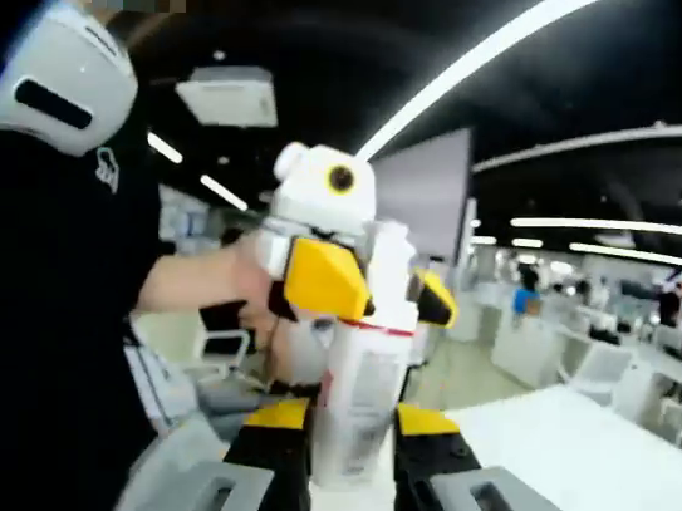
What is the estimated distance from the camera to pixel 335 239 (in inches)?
8.20

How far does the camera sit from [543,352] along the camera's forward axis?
1.913 meters

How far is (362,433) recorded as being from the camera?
0.089m

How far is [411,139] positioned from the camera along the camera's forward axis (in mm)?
3375

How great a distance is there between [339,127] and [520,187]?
3.081 meters

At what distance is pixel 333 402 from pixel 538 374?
2867 mm

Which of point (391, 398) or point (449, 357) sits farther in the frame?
point (449, 357)

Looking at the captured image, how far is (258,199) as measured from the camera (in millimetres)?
5166

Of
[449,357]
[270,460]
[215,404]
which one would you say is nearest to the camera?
[270,460]

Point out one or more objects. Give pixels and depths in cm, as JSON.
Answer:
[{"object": "white bottle", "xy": [356, 401], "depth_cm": 8.9}]

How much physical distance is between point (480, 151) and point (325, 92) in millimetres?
2188

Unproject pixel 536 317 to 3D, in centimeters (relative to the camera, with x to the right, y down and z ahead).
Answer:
(213.6, 62.2, 228.7)

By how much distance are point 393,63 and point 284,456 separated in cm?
260.9

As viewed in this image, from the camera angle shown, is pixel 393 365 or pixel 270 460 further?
pixel 393 365

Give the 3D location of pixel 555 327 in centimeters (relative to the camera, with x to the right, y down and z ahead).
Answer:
(206.6, 63.6, 188.9)

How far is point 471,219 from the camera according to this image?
4.769m

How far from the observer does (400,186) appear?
839mm

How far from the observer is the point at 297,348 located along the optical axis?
1.682m
